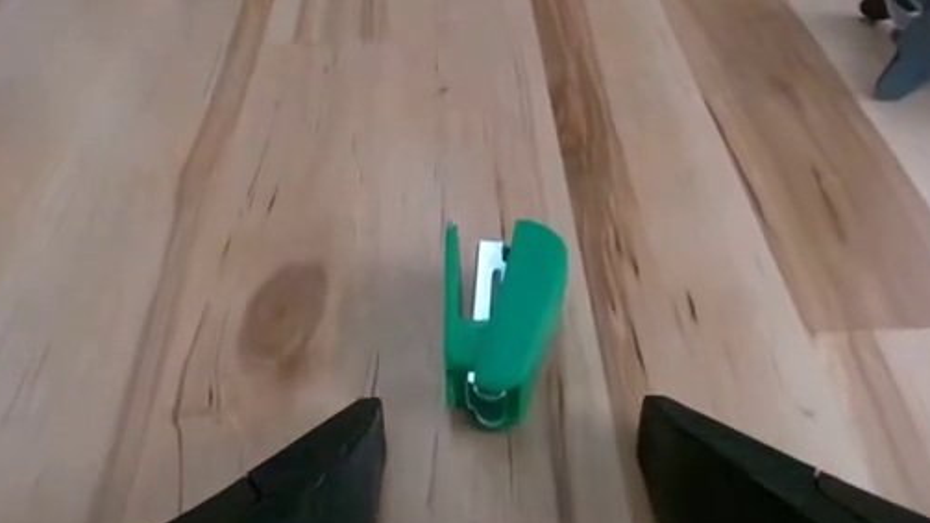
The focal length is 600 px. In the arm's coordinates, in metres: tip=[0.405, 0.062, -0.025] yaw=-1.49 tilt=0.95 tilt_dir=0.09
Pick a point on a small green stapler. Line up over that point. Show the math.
Small green stapler: pixel (503, 318)
Going straight down, the gripper lands at: (521, 419)
Gap right in the image ≈ -0.004 m
Gap up in the image ≈ 0.012 m
Image right, in the arm's axes = (cos(yaw), sin(yaw)) = (cos(-1.49), sin(-1.49)) = (0.081, -0.997)
Image up, in the arm's axes = (-sin(yaw), cos(yaw)) = (0.997, 0.081)
Move = gap right × image right + gap up × image up = -0.004 × (0.081, -0.997) + 0.012 × (0.997, 0.081) = (0.012, 0.005) m
Goal = tip + move = (0.405, 0.062) + (0.012, 0.005) = (0.417, 0.067) m
Distance to move = √(0.012² + 0.005²) = 0.013 m
Lined up before the move (within 0.02 m)? 0.013 < 0.02, so yes
